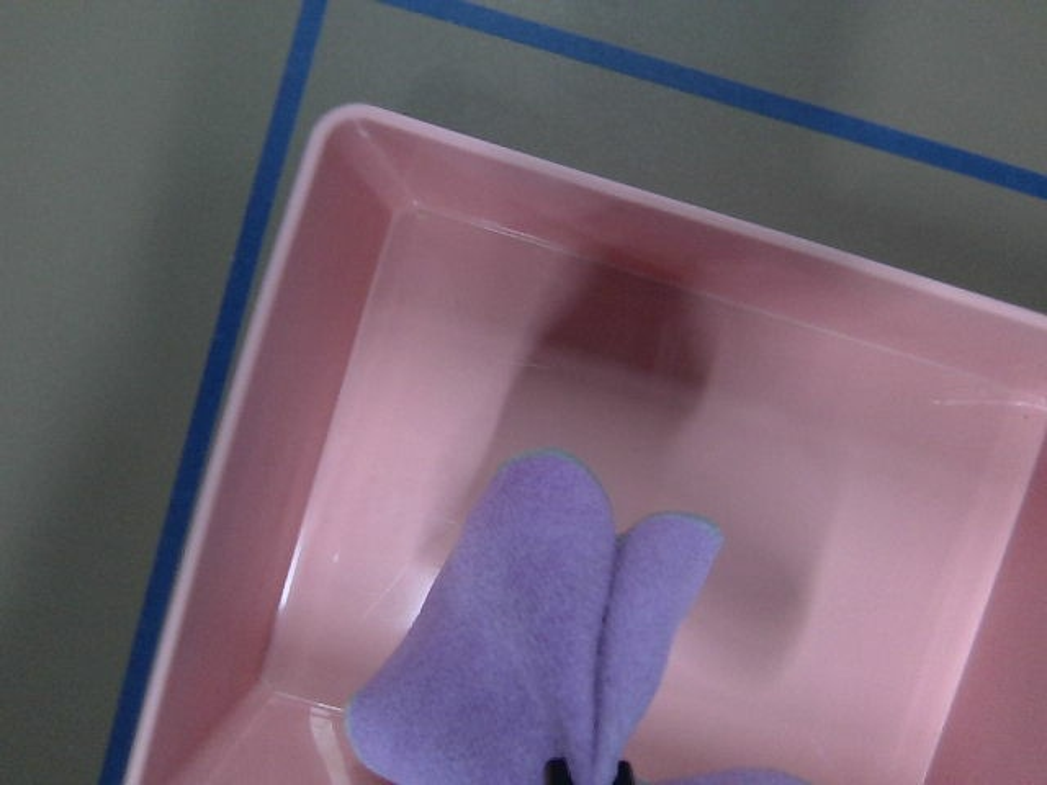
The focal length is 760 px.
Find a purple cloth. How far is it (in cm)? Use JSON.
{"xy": [532, 654], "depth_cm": 17.5}
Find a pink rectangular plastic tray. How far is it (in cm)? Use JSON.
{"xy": [475, 303], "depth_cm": 32.3}
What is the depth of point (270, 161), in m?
0.321
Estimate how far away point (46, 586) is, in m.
0.332
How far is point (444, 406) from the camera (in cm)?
32.6
